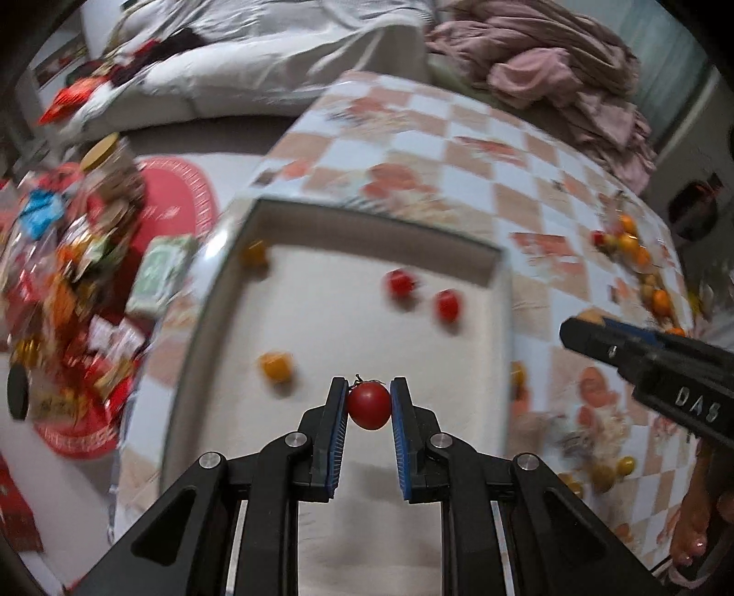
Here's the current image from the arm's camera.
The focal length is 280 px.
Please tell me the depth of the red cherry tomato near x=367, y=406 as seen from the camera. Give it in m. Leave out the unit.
0.110
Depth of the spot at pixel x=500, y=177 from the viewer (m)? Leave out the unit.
0.299
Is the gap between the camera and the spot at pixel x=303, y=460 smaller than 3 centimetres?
no
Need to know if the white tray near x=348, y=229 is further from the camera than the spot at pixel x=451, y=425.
yes
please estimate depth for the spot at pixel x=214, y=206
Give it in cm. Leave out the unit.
47.5
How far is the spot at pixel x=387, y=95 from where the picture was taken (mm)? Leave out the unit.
353
